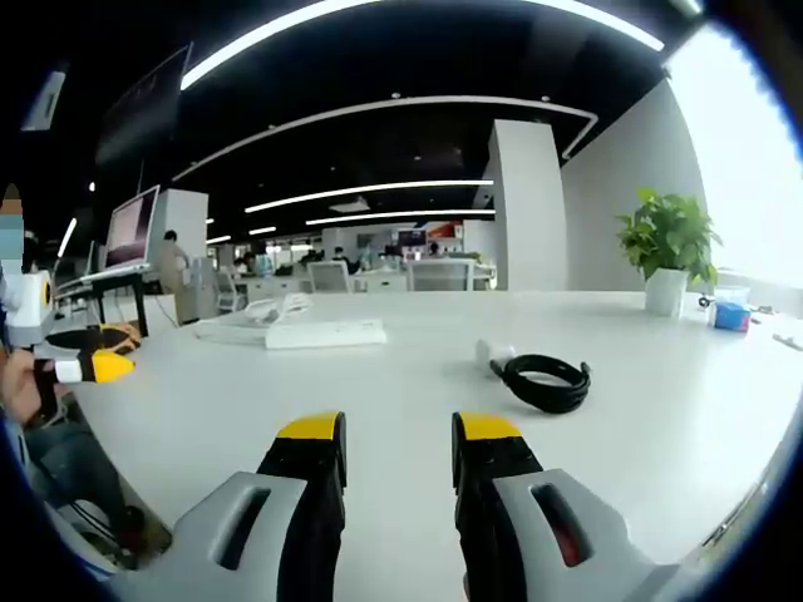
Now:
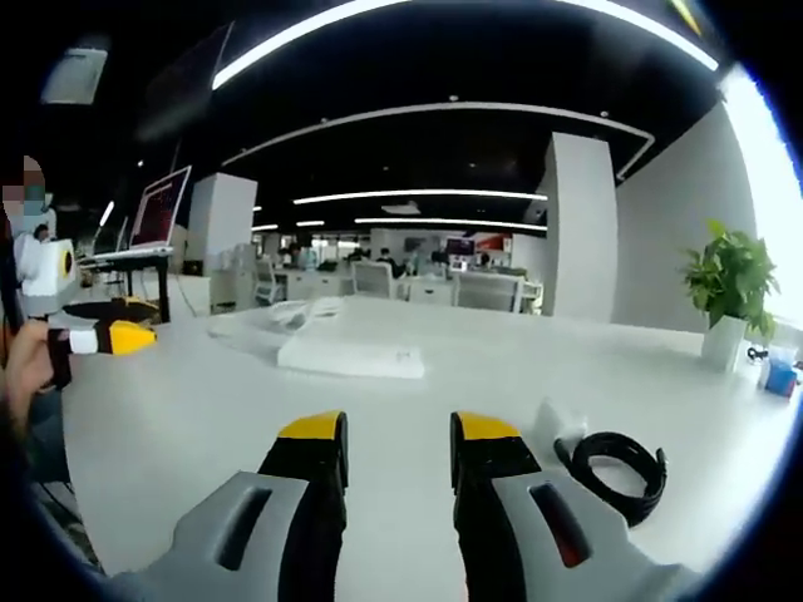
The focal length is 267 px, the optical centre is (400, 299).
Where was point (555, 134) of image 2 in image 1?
[497, 122]
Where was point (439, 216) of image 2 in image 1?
[389, 210]
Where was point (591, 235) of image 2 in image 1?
[539, 213]
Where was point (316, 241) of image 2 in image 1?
[270, 248]
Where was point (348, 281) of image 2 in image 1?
[306, 282]
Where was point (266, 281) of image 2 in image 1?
[227, 292]
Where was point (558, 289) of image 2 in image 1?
[510, 267]
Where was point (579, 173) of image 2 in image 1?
[522, 157]
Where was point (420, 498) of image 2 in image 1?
[395, 410]
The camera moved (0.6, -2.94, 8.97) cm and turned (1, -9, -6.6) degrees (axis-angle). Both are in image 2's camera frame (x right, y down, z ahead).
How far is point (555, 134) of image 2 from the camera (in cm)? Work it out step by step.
Match in image 1: (497, 122)
Lens distortion: too large to triangulate
Estimated depth ≈ 242.1 cm
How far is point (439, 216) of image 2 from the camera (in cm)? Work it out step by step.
Match in image 1: (389, 210)
Lens distortion: small
Without the rotation = (389, 210) rotated by (-1, 9, 6.6) degrees = (441, 216)
Shift in x = 441 − 439 = 2 px, too small to triangulate
Estimated depth ≈ 487.5 cm
